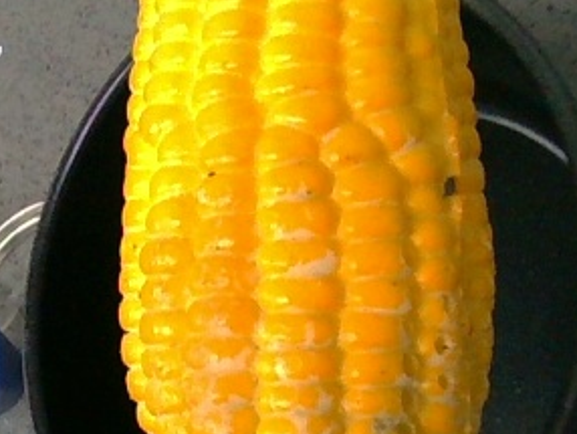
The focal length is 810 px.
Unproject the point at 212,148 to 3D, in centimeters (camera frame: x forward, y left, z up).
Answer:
(8.6, 0.8, 0.7)

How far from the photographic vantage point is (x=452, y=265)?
8.6 centimetres

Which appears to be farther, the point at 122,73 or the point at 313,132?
the point at 122,73

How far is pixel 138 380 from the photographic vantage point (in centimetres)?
8.9

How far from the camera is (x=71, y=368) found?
249mm

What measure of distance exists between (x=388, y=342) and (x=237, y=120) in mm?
28

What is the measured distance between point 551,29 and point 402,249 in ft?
0.656

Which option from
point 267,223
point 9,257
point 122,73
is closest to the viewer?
point 267,223

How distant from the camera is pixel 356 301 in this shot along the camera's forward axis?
0.265 feet

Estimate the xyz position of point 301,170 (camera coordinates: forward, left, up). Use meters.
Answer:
(0.082, -0.001, 0.004)

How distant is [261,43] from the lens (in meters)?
0.091

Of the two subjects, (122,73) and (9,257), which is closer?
(122,73)

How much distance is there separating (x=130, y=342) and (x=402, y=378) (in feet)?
0.103

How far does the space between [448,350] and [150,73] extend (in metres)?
0.048

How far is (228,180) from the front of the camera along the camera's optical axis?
0.277ft

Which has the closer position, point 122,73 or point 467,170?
point 467,170

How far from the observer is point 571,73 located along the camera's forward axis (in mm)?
254

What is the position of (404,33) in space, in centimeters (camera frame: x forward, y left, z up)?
(9.2, -1.2, 2.0)

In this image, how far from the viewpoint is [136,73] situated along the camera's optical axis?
0.101 m

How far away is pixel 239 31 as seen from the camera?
9.1cm

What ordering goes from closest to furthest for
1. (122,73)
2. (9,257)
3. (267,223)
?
(267,223)
(122,73)
(9,257)
